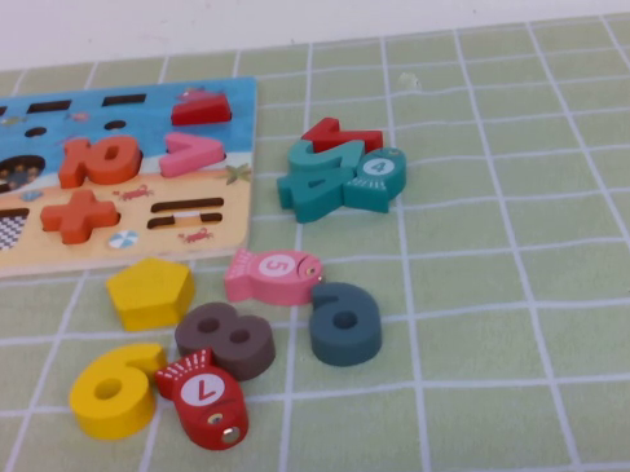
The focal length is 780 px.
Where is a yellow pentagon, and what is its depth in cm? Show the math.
Pixel: (149, 291)
Opposite edges: (111, 303), (193, 284)
Apparent size = sqrt((193 - 111)^2 + (303 - 284)^2) = 84 px
Real size: about 3.4 cm
Depth = focal length * real size / apparent size = 780 * 3.4 / 84 = 31.6 cm
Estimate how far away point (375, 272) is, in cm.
33.1
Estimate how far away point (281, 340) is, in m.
0.307
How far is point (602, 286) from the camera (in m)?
0.316
